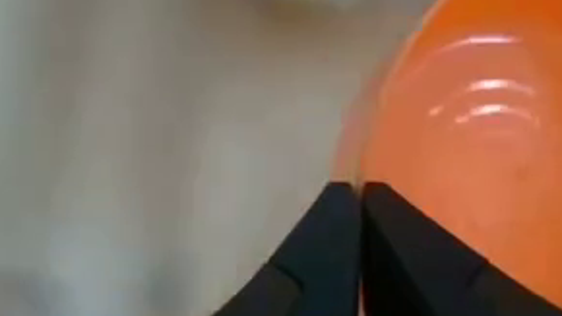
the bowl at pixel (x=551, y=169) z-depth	6 inches
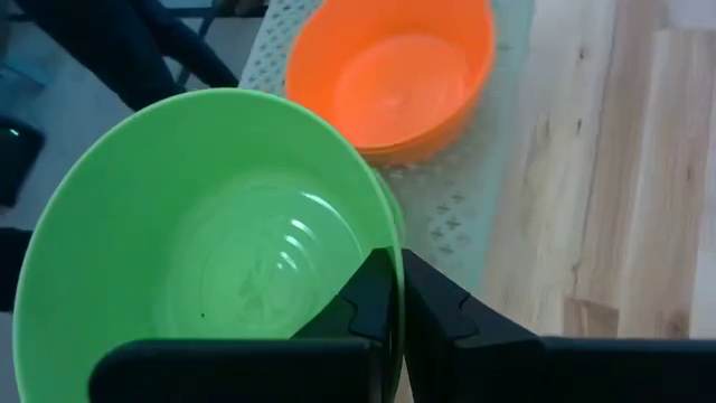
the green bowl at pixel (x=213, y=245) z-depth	6 inches
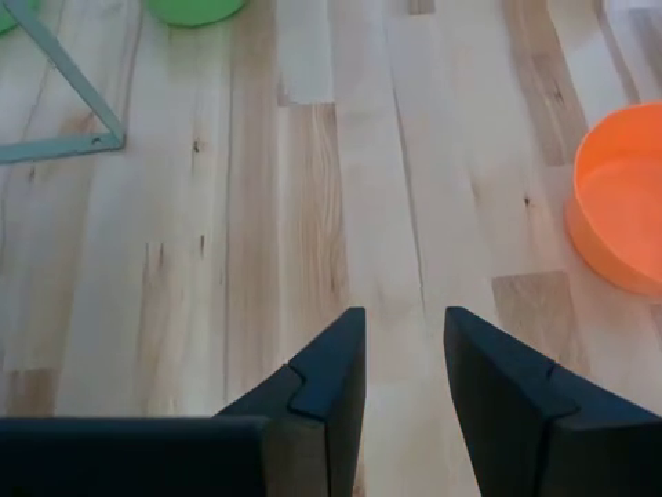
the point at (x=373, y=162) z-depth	12 inches
